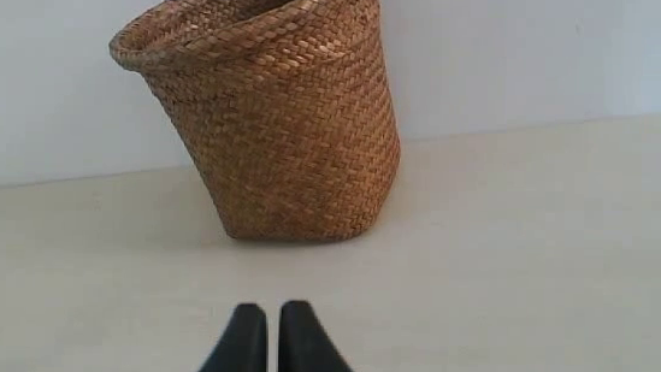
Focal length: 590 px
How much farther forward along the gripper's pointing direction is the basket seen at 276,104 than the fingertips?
about 37.8cm
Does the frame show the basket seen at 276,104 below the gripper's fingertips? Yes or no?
no
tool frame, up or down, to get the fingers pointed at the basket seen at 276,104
down
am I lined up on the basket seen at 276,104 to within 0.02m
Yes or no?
no
